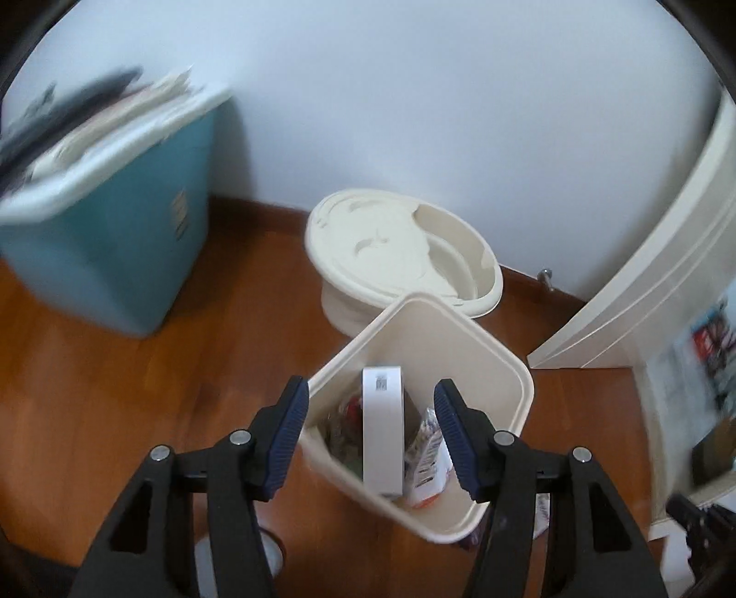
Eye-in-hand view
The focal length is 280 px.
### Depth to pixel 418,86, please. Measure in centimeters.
I'd estimate 39.5 centimetres.

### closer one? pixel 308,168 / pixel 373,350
Pixel 373,350, I think.

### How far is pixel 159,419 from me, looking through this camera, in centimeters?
Maybe 35.9 centimetres.

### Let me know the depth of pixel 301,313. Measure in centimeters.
It's about 56.8 centimetres away.

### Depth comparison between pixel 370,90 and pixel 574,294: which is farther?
Pixel 574,294, by depth.

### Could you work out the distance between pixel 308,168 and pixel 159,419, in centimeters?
I get 58.2 centimetres.

